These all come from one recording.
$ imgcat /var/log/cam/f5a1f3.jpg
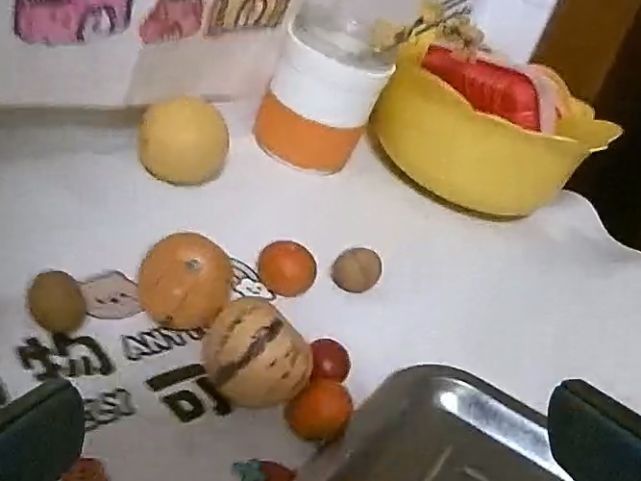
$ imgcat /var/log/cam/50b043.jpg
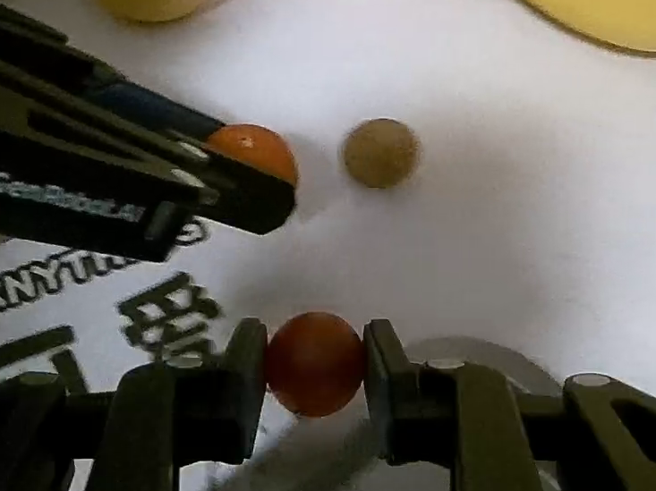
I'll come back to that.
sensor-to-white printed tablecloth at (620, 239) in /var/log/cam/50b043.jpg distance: 26.5 centimeters
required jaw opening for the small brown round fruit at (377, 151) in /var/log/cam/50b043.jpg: 3.1 centimeters
